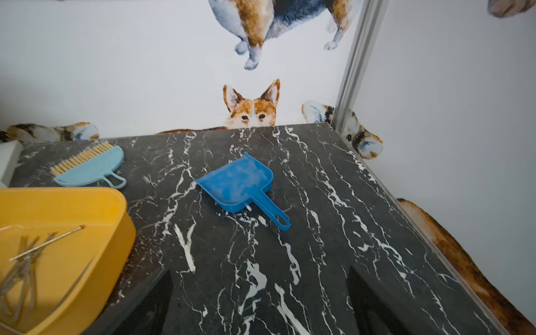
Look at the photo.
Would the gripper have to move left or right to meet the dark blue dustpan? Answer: left
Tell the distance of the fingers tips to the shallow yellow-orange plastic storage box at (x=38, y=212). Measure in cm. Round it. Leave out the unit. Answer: 37
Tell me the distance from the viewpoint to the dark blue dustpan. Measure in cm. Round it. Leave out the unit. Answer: 35
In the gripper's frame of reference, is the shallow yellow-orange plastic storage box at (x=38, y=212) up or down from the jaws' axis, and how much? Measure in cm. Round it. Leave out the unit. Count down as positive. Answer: 9
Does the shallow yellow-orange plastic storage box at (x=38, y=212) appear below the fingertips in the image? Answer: no
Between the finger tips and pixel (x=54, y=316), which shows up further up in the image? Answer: the finger tips
